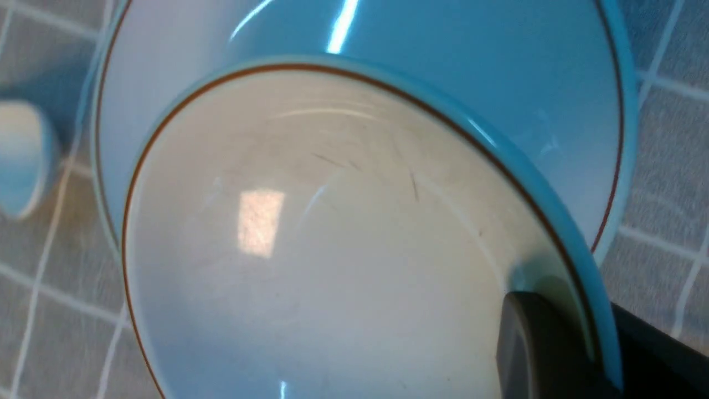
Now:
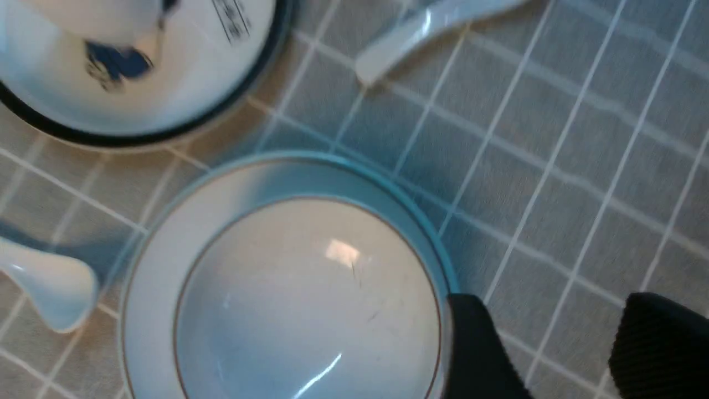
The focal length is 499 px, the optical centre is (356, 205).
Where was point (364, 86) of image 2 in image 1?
out of view
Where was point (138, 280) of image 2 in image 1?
[109, 121]
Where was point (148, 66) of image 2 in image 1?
out of view
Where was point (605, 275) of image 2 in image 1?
out of view
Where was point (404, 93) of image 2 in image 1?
out of view
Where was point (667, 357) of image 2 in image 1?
on the gripper
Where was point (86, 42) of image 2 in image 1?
out of view
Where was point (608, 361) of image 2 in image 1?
on the gripper
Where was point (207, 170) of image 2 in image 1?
out of view
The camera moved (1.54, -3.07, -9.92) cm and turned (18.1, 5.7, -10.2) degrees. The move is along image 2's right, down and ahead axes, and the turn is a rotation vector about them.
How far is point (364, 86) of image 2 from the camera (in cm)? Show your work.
In image 1: out of view, so can't triangulate
Estimated depth: about 30.5 cm
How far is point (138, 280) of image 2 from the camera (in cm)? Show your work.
In image 1: (109, 121)
Lens distortion: small
With the camera's turn undone = (109, 121) rotated by (-18.1, -5.7, 10.2) degrees = (54, 230)
Parallax in x = 54 - 138 = -84 px
Pixels from centre = 54 - 356 = -302 px
Depth = (focal length * move right - pixels from centre * move ahead) / parallax = (499 * 1.54 - (-302) * (-9.92)) / (-84) = (768.46 - 2995.84) / (-84) = -2227.38 / (-84) = 26.5 cm
